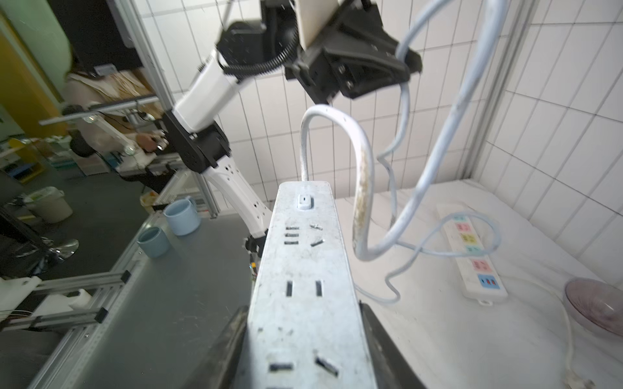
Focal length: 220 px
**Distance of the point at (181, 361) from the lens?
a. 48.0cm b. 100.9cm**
a

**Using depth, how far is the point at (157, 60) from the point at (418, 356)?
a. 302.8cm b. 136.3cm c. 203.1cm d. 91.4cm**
d

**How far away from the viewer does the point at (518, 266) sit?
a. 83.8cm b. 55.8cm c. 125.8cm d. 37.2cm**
b

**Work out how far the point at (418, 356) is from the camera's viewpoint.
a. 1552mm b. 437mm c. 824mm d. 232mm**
b

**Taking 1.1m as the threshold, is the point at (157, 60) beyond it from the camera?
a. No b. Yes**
a

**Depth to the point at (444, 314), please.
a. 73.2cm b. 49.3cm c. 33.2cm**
b

